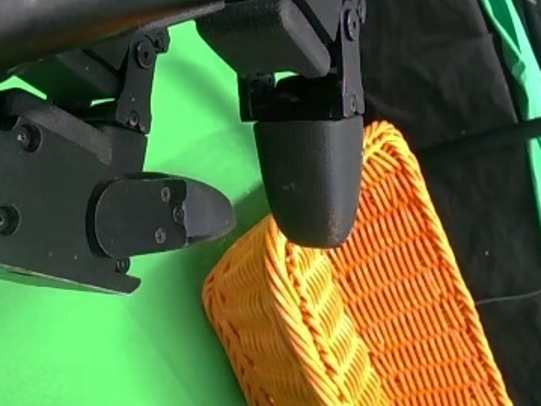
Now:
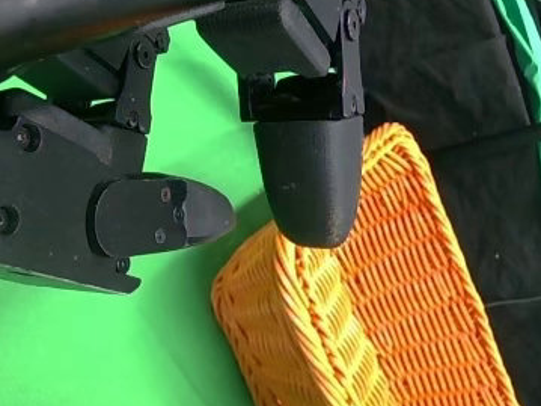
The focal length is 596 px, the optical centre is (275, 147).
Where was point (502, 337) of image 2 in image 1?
[493, 333]
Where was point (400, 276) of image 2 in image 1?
[390, 274]
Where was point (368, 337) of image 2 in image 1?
[360, 335]
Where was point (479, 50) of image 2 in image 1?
[467, 49]
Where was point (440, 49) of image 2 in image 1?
[428, 48]
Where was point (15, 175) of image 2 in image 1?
on the gripper
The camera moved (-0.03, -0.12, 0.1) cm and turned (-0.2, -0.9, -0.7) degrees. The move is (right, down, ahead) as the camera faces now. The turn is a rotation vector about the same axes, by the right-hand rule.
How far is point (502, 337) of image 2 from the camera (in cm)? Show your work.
In image 1: (493, 333)
Lens distortion: small
Without the rotation = (493, 333) rotated by (0.2, 0.9, 0.7) degrees = (501, 335)
Parallax in y = 335 - 337 = -2 px, too small to triangulate
Depth ≈ 83.8 cm
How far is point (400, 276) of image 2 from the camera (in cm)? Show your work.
In image 1: (390, 274)
Lens distortion: small
Without the rotation = (390, 274) rotated by (0.2, 0.9, 0.7) degrees = (398, 274)
Parallax in x = 398 - 400 = -2 px, too small to triangulate
Depth ≈ 42.4 cm
